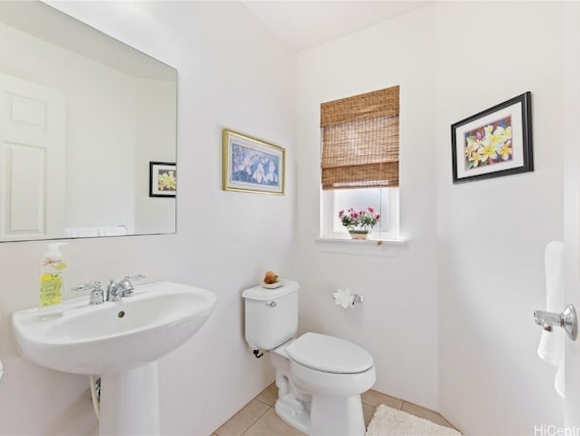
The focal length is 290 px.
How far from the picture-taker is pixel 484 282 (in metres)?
1.39

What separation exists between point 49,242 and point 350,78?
6.51 ft

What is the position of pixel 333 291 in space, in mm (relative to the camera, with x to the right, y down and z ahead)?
(321, 537, 2094)

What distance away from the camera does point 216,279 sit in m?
1.59

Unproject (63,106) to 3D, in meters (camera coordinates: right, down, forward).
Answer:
(-0.81, -0.40, 1.03)

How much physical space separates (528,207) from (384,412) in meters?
1.39

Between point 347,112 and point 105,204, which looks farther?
point 347,112

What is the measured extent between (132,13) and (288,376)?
2010mm

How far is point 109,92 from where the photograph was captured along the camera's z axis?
1161 mm

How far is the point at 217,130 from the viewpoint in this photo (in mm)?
1595

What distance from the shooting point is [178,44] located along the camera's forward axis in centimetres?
140

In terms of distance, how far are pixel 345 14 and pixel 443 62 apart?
27.7 inches

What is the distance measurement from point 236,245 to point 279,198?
0.54 meters

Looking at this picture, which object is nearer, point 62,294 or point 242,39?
point 62,294

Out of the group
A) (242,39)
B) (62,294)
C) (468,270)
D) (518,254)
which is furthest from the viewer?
(242,39)

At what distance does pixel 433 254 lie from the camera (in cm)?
177

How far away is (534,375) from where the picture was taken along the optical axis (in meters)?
1.13

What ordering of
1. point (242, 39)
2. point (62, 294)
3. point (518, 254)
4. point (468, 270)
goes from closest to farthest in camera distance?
point (62, 294), point (518, 254), point (468, 270), point (242, 39)

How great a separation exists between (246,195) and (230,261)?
420mm

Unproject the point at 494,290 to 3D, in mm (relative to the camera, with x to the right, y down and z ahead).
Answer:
(956, 338, 1332)

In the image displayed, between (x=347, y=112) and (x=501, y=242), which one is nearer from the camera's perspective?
(x=501, y=242)

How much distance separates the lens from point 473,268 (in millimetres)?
1467

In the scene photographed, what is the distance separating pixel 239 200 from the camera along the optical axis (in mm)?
1743
